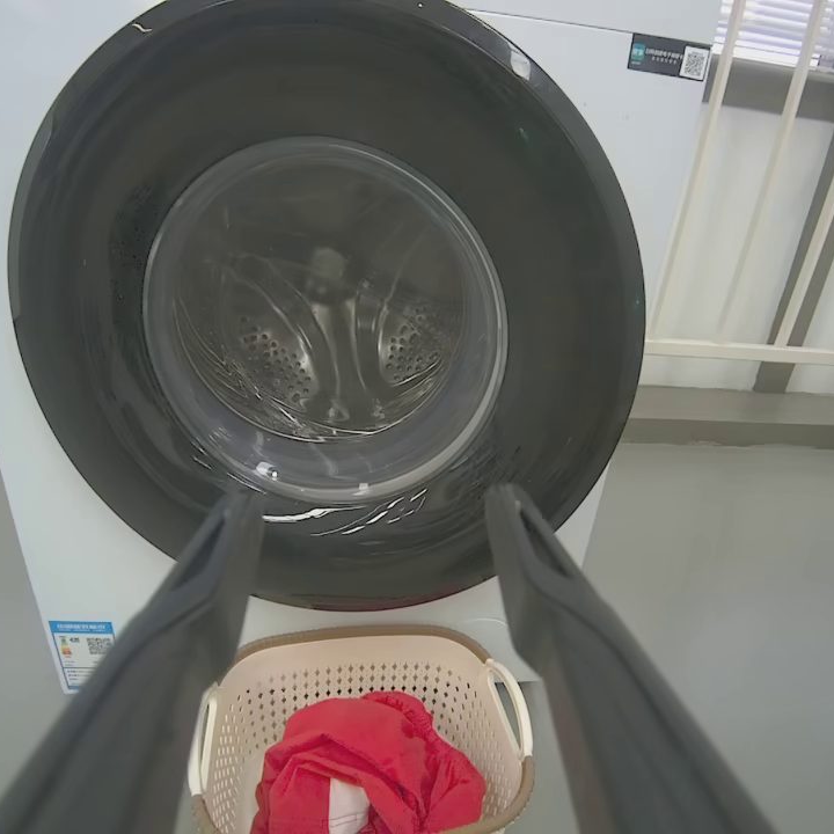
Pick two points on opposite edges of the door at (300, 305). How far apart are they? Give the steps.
Actual size ~ 49.0 cm
Edge pixels: (11, 305), (643, 305)
Size in pixels = 643 - 11 = 632 px
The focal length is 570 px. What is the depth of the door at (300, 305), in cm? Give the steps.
Distance from the camera = focal length * actual size / size in pixels = 570 * 49.0 / 632 = 44.2 cm
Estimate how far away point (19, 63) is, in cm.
39.8
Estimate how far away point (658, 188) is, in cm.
48.2
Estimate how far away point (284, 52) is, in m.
0.381
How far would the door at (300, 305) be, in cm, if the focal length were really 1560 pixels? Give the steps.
Distance from the camera = focal length * actual size / size in pixels = 1560 * 49.0 / 632 = 120.9 cm
